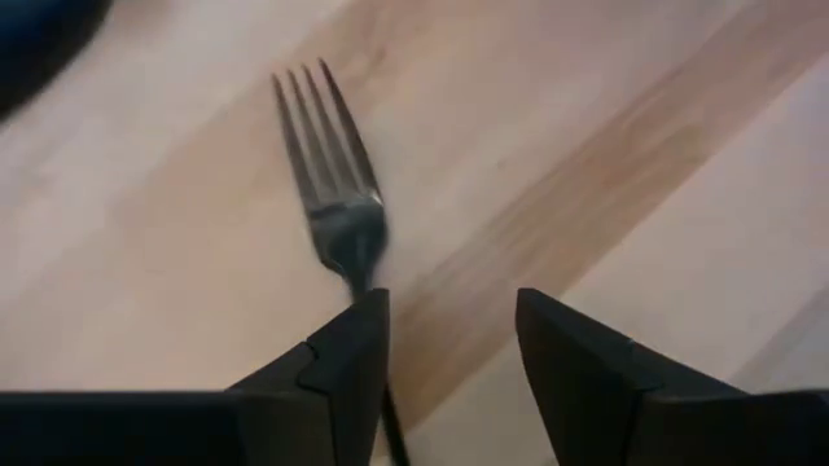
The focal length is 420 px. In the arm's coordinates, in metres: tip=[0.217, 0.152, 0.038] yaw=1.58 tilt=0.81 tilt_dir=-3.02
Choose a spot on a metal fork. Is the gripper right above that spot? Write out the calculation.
Metal fork: pixel (330, 170)
Going straight down, the gripper lands at: (458, 328)
Gap right in the image ≈ -0.042 m
Gap up in the image ≈ 0.053 m
Image right, in the arm's axes = (cos(yaw), sin(yaw)) = (cos(1.58), sin(1.58)) = (-0.009, 1.000)
Image up, in the arm's axes = (-sin(yaw), cos(yaw)) = (-1.000, -0.009)
Move = gap right × image right + gap up × image up = -0.042 × (-0.009, 1.000) + 0.053 × (-1.000, -0.009) = (-0.053, -0.042) m
New position = tip + move = (0.217, 0.152) + (-0.053, -0.042) = (0.164, 0.110) m
Distance to move = √((-0.053)² + (-0.042)²) = 0.068 m
Lined up (within 0.02 m)? 0.068 ≥ 0.02, so no
